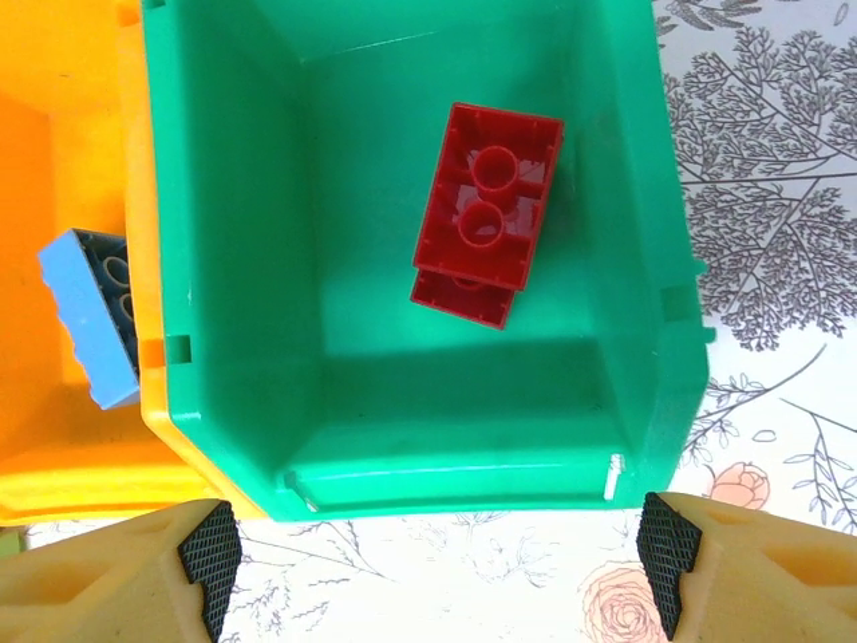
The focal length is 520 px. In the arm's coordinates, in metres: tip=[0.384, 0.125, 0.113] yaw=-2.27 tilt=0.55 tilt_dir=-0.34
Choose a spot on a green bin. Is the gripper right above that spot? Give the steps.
Green bin: pixel (241, 268)
Going straight down, the gripper lands at: (476, 462)
Gap right in the image ≈ -0.062 m
Gap up in the image ≈ 0.055 m
Image right, in the arm's axes = (cos(yaw), sin(yaw)) = (cos(-2.27), sin(-2.27)) = (-0.644, -0.765)
Image up, in the arm's axes = (-sin(yaw), cos(yaw)) = (0.765, -0.644)
Move = gap right × image right + gap up × image up = -0.062 × (-0.644, -0.765) + 0.055 × (0.765, -0.644) = (0.082, 0.012) m
New position = tip + move = (0.384, 0.125) + (0.082, 0.012) = (0.466, 0.137) m
Length of the move = √(0.082² + 0.012²) = 0.083 m
Lined up (within 0.02 m)? 0.083 ≥ 0.02, so no
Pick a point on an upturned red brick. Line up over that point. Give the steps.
Upturned red brick: pixel (484, 201)
Going straight down, the gripper lands at: (476, 462)
Gap right in the image ≈ 0.004 m
Gap up in the image ≈ 0.071 m
Image right, in the arm's axes = (cos(yaw), sin(yaw)) = (cos(-2.27), sin(-2.27)) = (-0.644, -0.765)
Image up, in the arm's axes = (-sin(yaw), cos(yaw)) = (0.765, -0.644)
Move = gap right × image right + gap up × image up = 0.004 × (-0.644, -0.765) + 0.071 × (0.765, -0.644) = (0.052, -0.049) m
New position = tip + move = (0.384, 0.125) + (0.052, -0.049) = (0.436, 0.076) m
Length of the move = √(0.052² + (-0.049)²) = 0.071 m
Lined up to begin with (within 0.02 m)? 0.071 ≥ 0.02, so no
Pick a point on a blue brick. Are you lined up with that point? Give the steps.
Blue brick: pixel (86, 315)
Going straight down, the gripper lands at: (476, 462)
Gap right in the image ≈ -0.139 m
Gap up in the image ≈ 0.047 m
Image right, in the arm's axes = (cos(yaw), sin(yaw)) = (cos(-2.27), sin(-2.27)) = (-0.644, -0.765)
Image up, in the arm's axes = (-sin(yaw), cos(yaw)) = (0.765, -0.644)
Move = gap right × image right + gap up × image up = -0.139 × (-0.644, -0.765) + 0.047 × (0.765, -0.644) = (0.125, 0.076) m
New position = tip + move = (0.384, 0.125) + (0.125, 0.076) = (0.509, 0.201) m
Length of the move = √(0.125² + 0.076²) = 0.146 m
Lined up (within 0.02 m)? 0.146 ≥ 0.02, so no
